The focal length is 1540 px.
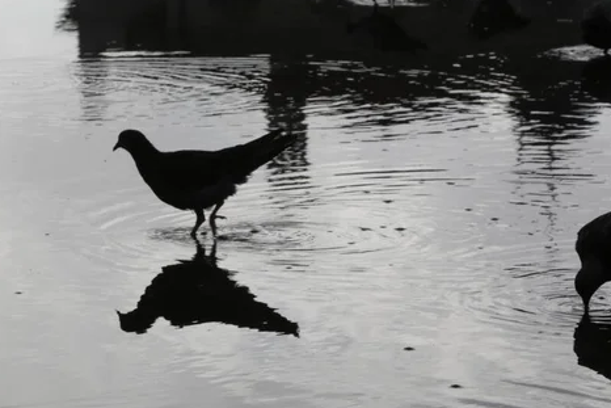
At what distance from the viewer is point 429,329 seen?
24.8 ft

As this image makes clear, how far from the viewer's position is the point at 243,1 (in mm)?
20669

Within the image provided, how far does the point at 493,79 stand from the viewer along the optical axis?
14757 mm

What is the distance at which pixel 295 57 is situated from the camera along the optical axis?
16.1 meters

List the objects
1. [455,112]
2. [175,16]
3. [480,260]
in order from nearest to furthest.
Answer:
1. [480,260]
2. [455,112]
3. [175,16]

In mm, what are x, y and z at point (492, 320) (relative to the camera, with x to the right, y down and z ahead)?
(938, 586, 7693)

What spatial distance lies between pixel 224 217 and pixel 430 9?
35.2 feet

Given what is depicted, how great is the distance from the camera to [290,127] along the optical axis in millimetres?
12440

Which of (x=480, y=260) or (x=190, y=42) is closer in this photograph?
(x=480, y=260)

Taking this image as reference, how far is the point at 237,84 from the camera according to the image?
14440 mm

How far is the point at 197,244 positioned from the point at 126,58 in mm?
7153

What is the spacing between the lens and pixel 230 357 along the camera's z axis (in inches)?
284

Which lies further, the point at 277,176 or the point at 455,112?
the point at 455,112

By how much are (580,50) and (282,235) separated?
831 cm

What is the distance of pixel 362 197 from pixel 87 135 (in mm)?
3032

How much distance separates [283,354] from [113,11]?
13.1 meters

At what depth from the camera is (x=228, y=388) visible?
675 cm

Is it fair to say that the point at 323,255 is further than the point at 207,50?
No

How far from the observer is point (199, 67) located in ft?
50.6

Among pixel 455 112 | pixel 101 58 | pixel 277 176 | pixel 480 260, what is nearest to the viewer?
pixel 480 260

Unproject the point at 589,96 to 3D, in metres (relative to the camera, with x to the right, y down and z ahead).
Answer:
(2.59, -0.98, 13.98)

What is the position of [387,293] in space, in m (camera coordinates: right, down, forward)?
(0.44, 0.47, 8.16)

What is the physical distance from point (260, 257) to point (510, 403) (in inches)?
106
